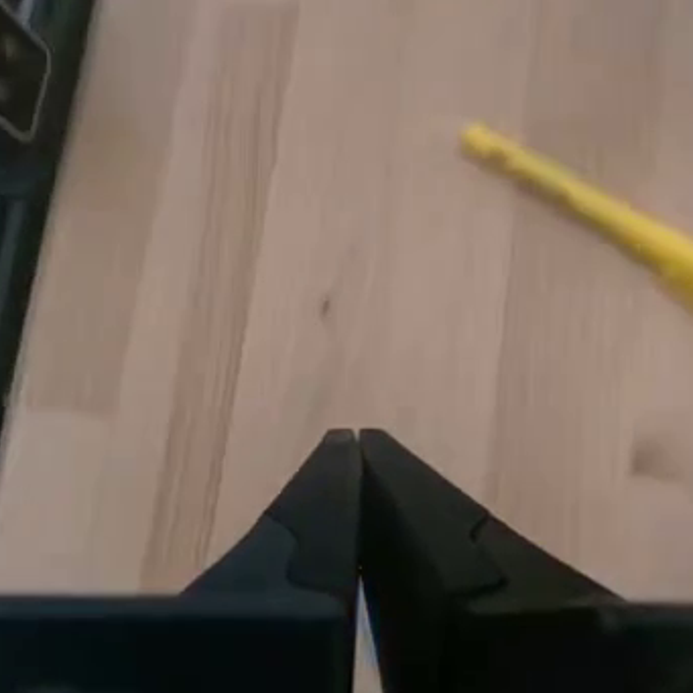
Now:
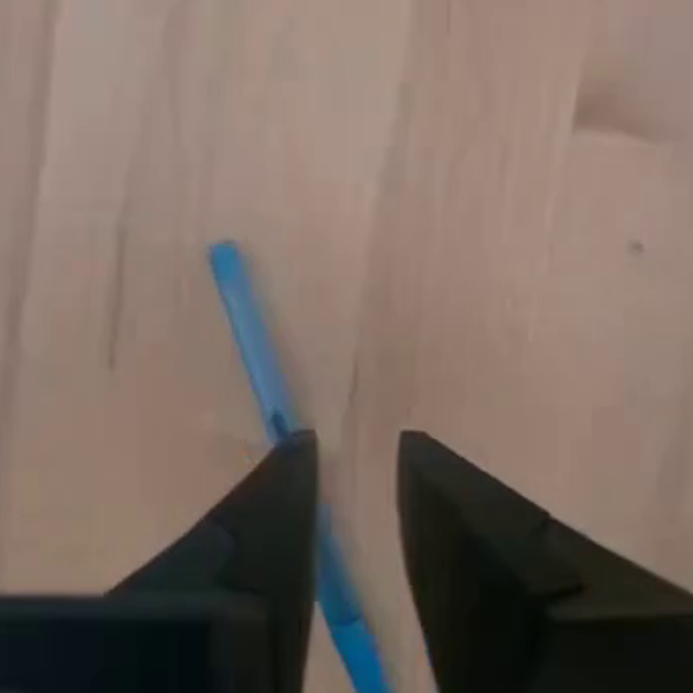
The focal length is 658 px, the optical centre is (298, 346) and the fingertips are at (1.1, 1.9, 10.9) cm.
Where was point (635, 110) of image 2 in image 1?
[681, 455]
